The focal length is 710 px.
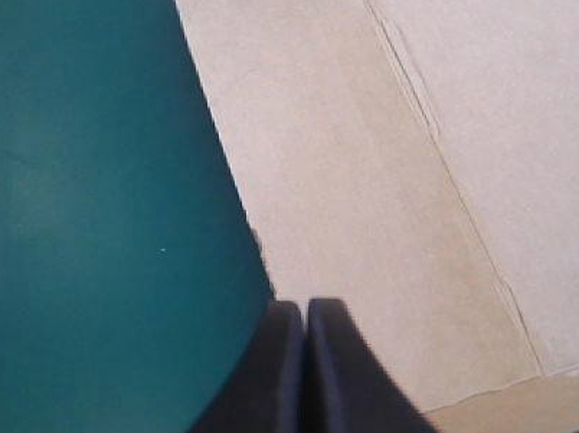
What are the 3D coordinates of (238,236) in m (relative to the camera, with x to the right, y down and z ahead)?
(-0.024, 0.009, 0.331)

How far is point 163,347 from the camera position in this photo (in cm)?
32.2

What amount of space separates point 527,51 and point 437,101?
4.9 centimetres

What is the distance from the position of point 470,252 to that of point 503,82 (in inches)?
3.29

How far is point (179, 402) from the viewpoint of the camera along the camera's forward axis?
313 mm

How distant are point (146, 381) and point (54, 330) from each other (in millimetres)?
52

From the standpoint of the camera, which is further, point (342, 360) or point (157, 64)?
point (157, 64)

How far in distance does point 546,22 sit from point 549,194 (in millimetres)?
87

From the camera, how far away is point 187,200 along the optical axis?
1.118ft

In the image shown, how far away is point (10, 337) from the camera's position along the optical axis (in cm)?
33.8

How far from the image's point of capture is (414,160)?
326 millimetres

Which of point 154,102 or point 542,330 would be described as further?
point 154,102

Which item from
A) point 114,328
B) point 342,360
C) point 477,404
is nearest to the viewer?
point 342,360

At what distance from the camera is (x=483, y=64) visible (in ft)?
1.09

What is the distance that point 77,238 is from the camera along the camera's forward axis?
0.35m

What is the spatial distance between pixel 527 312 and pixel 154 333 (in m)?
0.16

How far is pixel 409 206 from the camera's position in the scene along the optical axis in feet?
1.05

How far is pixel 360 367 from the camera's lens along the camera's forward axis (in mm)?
94

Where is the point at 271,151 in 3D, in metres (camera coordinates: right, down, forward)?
(-0.008, -0.031, 0.334)

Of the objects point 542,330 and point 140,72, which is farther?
point 140,72

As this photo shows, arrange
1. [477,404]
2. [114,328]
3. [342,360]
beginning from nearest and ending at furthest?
[342,360] → [477,404] → [114,328]

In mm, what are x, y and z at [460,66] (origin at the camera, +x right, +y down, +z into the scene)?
(81, -72, 335)

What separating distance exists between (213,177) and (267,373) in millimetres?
255
